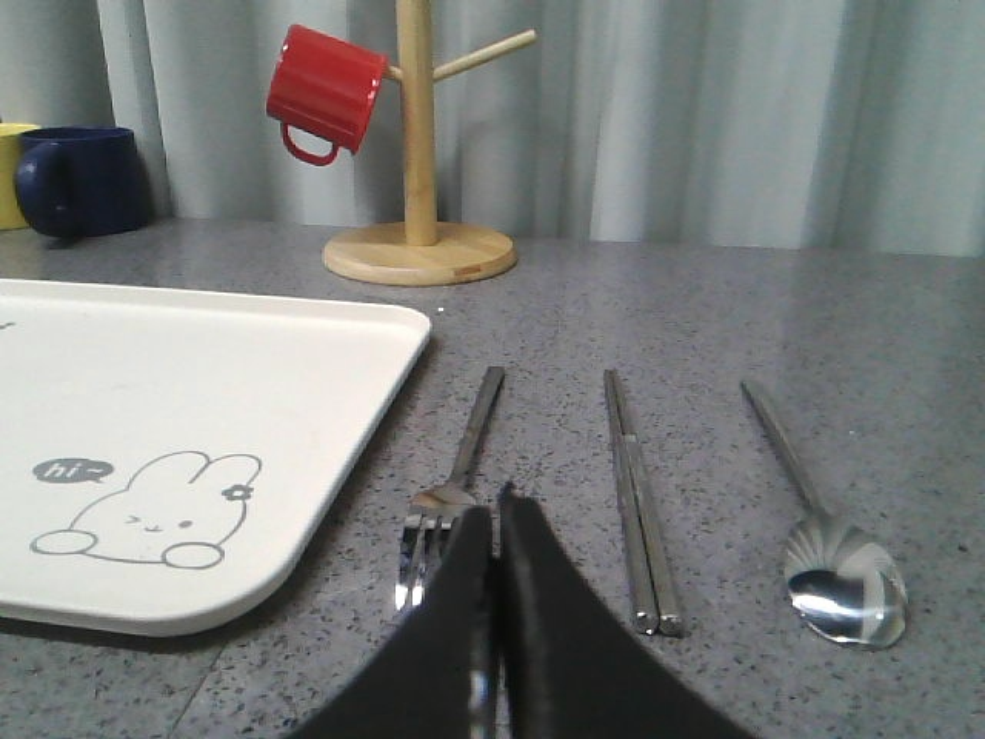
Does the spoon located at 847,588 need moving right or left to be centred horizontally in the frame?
left
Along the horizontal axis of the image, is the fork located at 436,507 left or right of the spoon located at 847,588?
left
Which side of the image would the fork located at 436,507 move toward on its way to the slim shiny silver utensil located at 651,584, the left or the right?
right
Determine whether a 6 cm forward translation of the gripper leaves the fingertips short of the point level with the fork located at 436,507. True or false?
true
